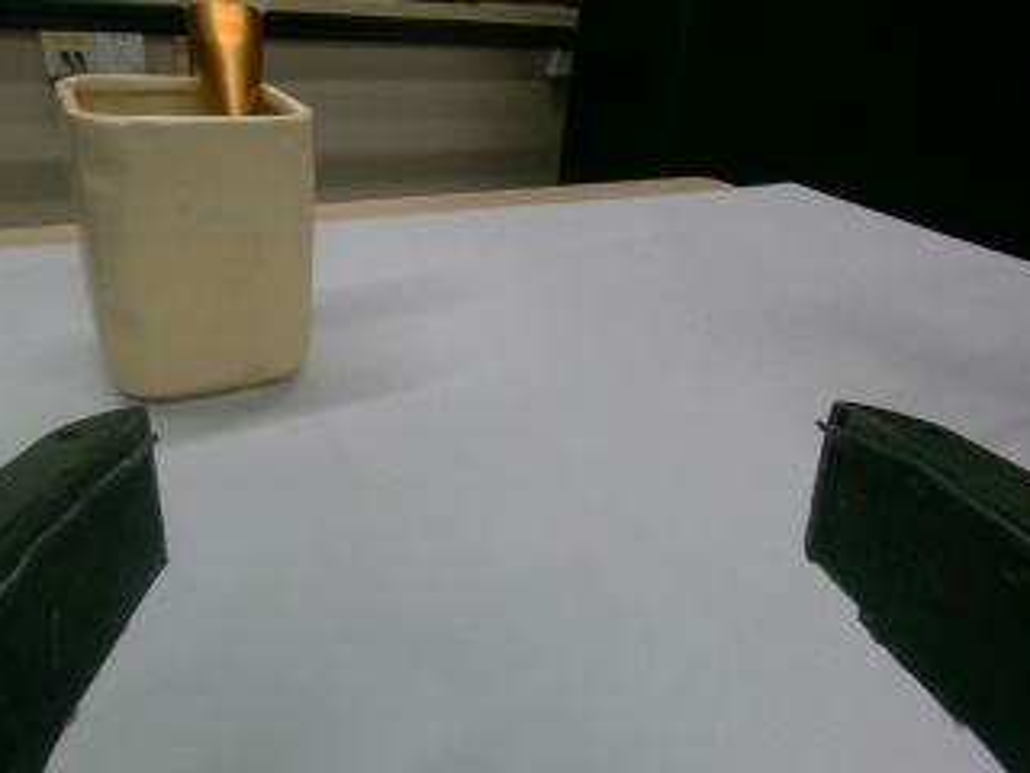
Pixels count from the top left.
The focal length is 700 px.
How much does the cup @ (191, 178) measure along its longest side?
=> It's about 13 centimetres long.
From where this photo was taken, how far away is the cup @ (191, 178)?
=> Roughly 23 centimetres.
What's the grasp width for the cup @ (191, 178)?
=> I'd say 8 centimetres.
